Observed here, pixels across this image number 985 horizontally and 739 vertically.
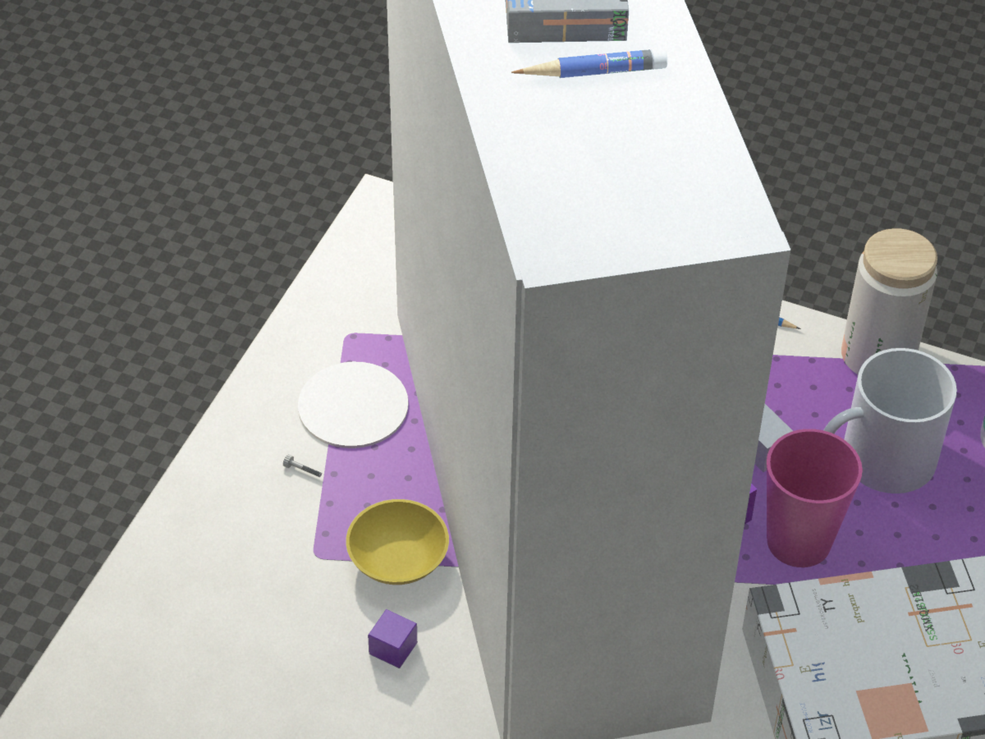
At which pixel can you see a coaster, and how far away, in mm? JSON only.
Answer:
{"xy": [353, 405], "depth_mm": 1954}

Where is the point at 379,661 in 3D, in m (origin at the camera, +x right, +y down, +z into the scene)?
(-0.096, 0.248, 1.772)

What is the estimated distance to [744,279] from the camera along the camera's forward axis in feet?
4.363

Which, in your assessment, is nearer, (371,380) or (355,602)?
(355,602)

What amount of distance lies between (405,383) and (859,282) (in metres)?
0.434

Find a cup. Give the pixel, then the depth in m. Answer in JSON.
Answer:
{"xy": [812, 478], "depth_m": 1.840}

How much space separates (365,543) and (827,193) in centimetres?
142.7

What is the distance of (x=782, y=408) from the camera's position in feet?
6.439

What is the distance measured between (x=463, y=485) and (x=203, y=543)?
274 millimetres

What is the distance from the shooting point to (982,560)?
1.773 meters

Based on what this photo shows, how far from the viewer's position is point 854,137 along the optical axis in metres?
3.148

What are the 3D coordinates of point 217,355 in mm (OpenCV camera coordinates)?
(-375, -18, 2842)

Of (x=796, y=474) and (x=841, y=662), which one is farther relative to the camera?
(x=796, y=474)

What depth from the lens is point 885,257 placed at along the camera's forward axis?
6.216ft

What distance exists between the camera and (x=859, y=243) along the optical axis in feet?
9.841

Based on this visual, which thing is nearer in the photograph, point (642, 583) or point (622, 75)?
point (622, 75)

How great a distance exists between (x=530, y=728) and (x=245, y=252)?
4.654 feet

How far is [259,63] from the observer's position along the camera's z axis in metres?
3.244

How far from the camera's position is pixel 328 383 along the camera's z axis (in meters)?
1.971
